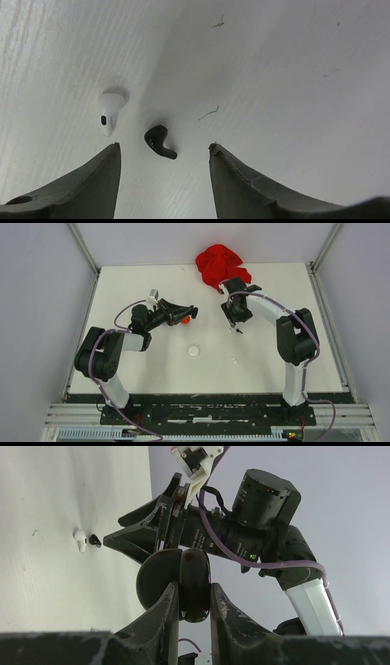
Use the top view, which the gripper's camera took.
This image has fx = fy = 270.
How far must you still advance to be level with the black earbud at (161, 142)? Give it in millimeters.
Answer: 21 millimeters more.
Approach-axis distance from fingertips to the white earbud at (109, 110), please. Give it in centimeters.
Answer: Approx. 2.6 centimeters.
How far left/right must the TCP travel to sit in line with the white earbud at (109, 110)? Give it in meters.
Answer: 0.033 meters to the left.
